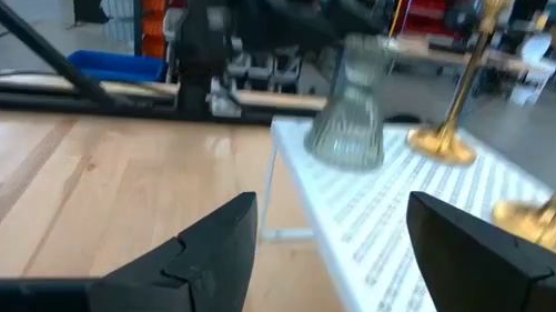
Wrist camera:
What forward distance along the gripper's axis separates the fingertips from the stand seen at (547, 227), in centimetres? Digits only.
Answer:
10.1
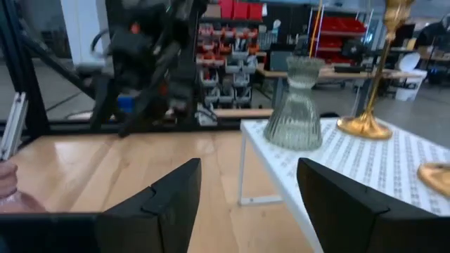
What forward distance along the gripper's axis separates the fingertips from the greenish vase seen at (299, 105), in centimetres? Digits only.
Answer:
16.2
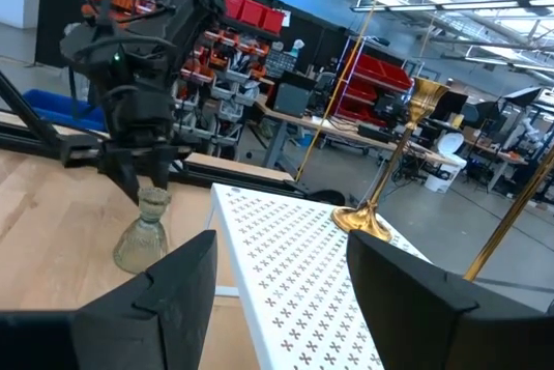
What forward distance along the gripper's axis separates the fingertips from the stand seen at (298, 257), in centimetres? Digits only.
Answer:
14.0
